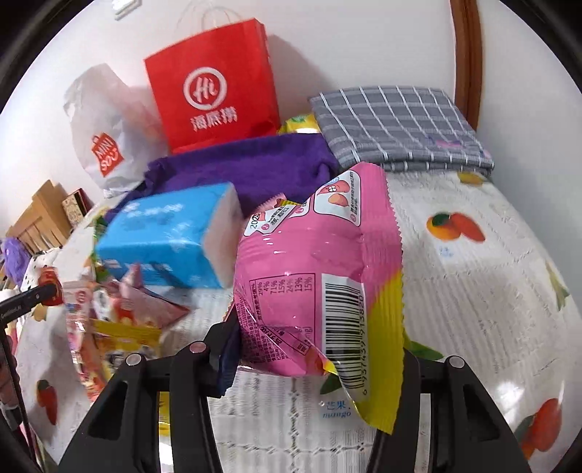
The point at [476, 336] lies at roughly 0.122 metres from the camera.
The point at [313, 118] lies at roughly 0.378 metres from the camera.
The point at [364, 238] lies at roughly 0.079 metres from the camera.
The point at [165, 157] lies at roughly 0.391 metres from the camera.
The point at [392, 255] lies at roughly 0.075 metres from the camera.
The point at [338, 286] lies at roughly 0.073 metres from the camera.
